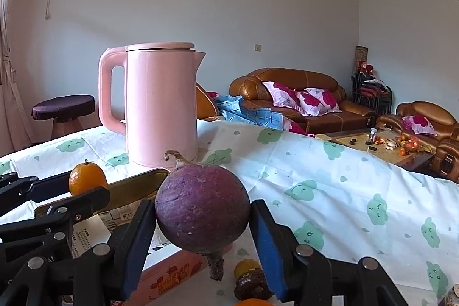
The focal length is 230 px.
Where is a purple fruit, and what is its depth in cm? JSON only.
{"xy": [203, 205], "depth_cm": 9.6}
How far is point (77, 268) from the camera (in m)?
0.063
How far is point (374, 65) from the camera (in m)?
3.290
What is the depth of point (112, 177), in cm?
38.7
